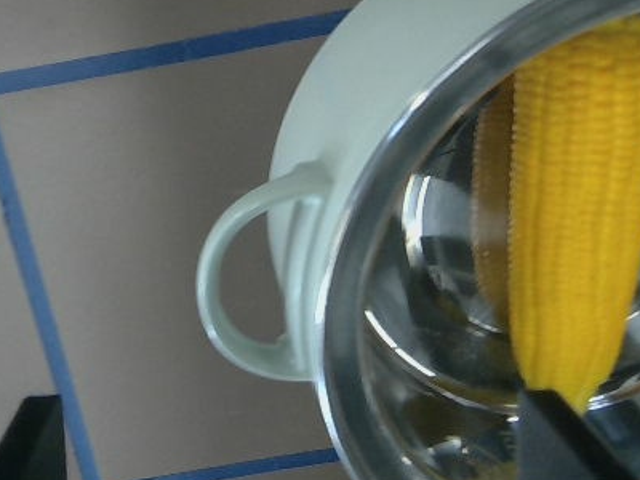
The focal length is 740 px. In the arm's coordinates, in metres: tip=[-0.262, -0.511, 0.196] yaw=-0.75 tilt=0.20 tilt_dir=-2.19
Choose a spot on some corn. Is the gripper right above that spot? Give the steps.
Corn: at (591, 98)
Going straight down, the gripper lands at: (241, 139)
Error right in the picture ≈ 0.113 m
Error up in the picture ≈ 0.043 m
Picture right, in the arm's axes = (cos(yaw), sin(yaw)) = (cos(-0.75), sin(-0.75)) = (0.732, -0.682)
Picture up, in the arm's axes = (-sin(yaw), cos(yaw)) = (0.682, 0.732)
Move = error right * picture right + error up * picture up = 0.113 * (0.732, -0.682) + 0.043 * (0.682, 0.732) = (0.112, -0.046) m
Goal = tip + move = (-0.262, -0.511) + (0.112, -0.046) = (-0.150, -0.557) m
Length of the move = sqrt(0.112^2 + (-0.046)^2) = 0.121 m
Lined up (within 0.02 m)? 0.121 >= 0.02, so no
